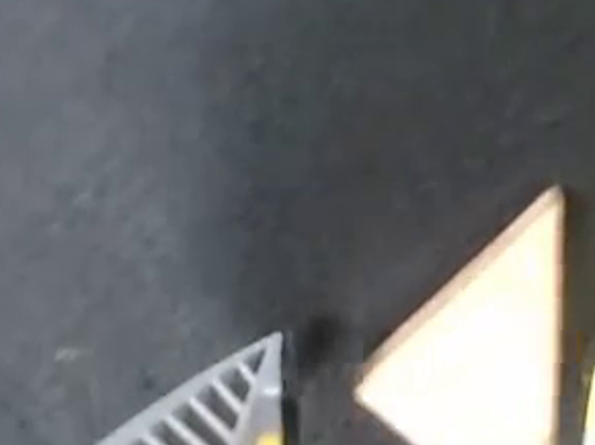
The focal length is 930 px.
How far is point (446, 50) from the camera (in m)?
0.110
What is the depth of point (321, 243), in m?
0.119
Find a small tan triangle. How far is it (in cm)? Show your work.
Location: (460, 380)
Opposite edges: (366, 366), (557, 372)
Span in pixels = √((557 - 366)² + (372 - 366)²) = 191 px
True span ≈ 2.4 cm
Distance from the camera = focal length × true span / span in pixels = 930 × 2.4 / 191 = 11.7 cm
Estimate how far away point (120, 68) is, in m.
0.114
